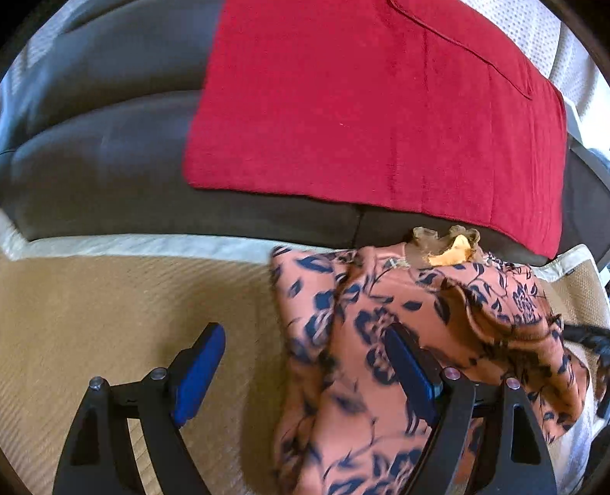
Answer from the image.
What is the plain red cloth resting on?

A dark grey padded surface

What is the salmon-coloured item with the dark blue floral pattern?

A piece of patterned fabric

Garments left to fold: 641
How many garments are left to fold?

641 garments

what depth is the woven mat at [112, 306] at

0.167 m

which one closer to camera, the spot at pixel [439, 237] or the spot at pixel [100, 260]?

the spot at pixel [100, 260]

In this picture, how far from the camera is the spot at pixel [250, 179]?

0.239 m

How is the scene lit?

The scene is fairly brightly and evenly lit, with soft shadows.

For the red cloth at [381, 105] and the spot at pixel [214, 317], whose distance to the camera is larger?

the red cloth at [381, 105]

